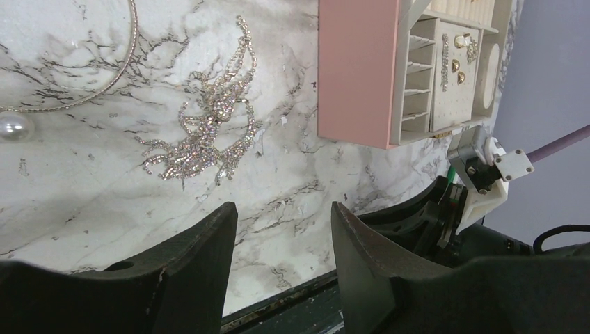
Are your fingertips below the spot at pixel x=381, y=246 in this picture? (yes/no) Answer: No
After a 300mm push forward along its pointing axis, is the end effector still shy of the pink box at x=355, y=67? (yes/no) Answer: No
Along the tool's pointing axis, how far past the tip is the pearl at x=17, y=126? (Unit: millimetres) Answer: About 31mm
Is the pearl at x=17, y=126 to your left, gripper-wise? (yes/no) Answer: Yes
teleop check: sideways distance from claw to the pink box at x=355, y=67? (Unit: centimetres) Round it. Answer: 6cm right
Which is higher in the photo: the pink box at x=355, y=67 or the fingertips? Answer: The pink box at x=355, y=67
